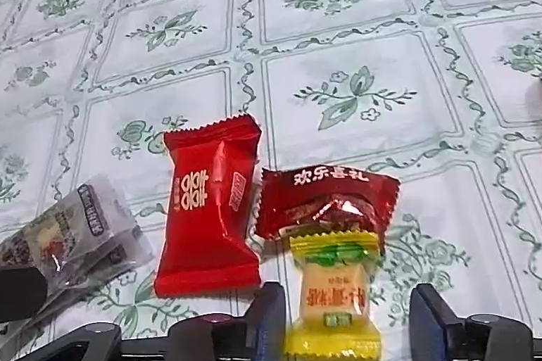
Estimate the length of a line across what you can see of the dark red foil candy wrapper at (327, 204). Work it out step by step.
Real size ≈ 5.2 cm
Edges: (259, 200), (394, 209)
Size in pixels = sqrt((394 - 259)^2 + (209 - 200)^2) = 135 px
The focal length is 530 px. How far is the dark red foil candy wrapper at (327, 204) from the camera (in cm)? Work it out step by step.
Depth = focal length * real size / size in pixels = 530 * 5.2 / 135 = 20.4 cm
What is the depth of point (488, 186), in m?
0.203
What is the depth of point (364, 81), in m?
0.248
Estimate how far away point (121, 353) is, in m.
0.083
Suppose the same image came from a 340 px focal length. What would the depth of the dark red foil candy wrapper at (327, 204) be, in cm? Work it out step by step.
Depth = focal length * real size / size in pixels = 340 * 5.2 / 135 = 13.1 cm
